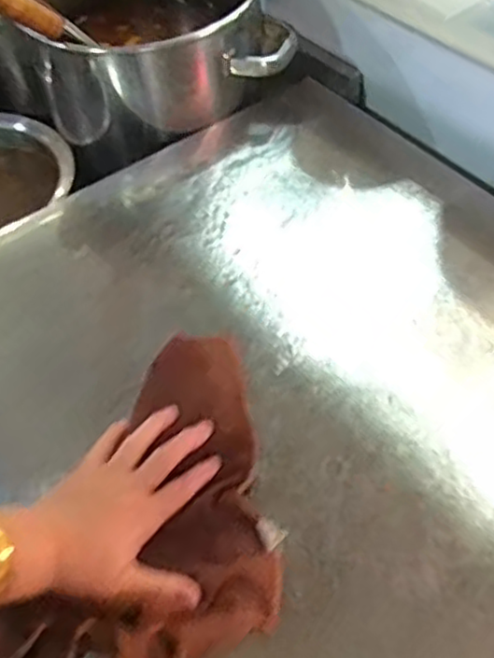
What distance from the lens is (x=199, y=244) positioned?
73.6 centimetres

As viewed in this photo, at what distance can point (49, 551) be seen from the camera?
0.50 meters

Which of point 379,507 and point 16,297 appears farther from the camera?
point 16,297

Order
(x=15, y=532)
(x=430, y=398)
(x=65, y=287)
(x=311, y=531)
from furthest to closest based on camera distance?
(x=65, y=287), (x=430, y=398), (x=311, y=531), (x=15, y=532)

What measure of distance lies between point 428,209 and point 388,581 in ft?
1.32

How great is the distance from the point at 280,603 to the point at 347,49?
771mm

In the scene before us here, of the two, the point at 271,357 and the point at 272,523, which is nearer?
the point at 272,523

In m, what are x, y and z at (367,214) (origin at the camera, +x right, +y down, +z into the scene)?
(0.131, -0.124, 0.763)

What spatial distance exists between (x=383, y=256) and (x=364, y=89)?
38.4 cm

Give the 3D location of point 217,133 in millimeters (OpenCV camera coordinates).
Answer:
(-38, -246, 884)

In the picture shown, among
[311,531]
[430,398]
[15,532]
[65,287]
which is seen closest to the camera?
[15,532]

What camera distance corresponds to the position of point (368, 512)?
1.859 feet

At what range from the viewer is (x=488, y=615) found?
0.51 m

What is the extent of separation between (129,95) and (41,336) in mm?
319

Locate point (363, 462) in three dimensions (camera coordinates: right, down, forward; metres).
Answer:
(0.096, 0.108, 0.593)

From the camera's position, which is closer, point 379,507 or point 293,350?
point 379,507

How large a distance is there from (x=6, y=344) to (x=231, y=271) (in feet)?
0.74

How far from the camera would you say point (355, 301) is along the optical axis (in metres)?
0.69

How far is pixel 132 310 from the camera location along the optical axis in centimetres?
69.1

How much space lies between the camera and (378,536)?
1.819 feet

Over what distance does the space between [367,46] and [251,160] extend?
0.32 metres

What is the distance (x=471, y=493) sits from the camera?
56.9 cm

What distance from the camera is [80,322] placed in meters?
0.69
